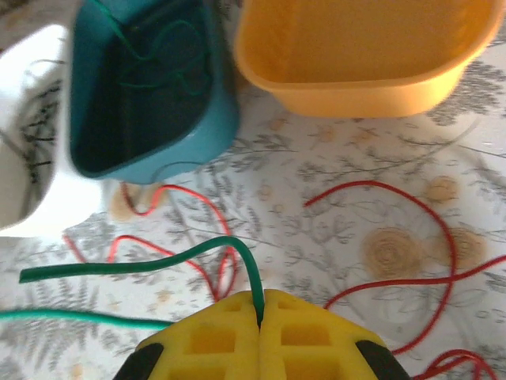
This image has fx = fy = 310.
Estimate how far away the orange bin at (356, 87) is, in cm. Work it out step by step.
True size ≈ 14.7 cm
Edge pixels: (236, 58), (475, 58)
Apparent size = 475 - 236 = 239 px
Distance = focal length × true size / apparent size = 310 × 14.7 / 239 = 19.1 cm
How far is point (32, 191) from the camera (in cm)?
39.1
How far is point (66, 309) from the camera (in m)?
0.321
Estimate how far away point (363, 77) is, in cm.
25.0
